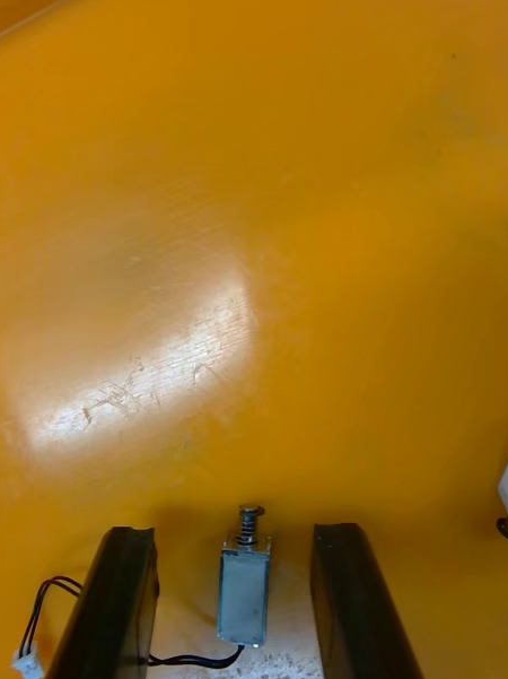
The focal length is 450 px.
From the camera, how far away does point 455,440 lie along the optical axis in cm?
10.0

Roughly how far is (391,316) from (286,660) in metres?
0.09

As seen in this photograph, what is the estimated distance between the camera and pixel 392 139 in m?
0.10

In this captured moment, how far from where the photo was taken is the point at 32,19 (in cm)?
10.8

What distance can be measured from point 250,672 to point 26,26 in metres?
0.17

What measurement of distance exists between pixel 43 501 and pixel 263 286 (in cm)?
7.9

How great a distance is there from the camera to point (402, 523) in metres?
0.10

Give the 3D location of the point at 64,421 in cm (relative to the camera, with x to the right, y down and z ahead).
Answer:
(-4.8, 2.1, 11.1)

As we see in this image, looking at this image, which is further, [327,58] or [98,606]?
[327,58]

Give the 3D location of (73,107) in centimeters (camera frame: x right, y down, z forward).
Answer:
(-4.5, -5.8, 10.8)

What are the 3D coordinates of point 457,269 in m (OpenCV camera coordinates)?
(0.045, -0.016, 0.099)

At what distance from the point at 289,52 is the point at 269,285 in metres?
0.05

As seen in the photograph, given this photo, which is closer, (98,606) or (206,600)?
(98,606)

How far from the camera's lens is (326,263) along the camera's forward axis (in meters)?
0.10

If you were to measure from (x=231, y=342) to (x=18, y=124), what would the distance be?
0.258 feet

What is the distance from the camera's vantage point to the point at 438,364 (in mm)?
100

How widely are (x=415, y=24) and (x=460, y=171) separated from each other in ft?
0.11

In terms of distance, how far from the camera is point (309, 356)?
0.10 metres

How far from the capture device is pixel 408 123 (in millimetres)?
99

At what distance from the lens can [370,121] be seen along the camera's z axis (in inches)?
3.93
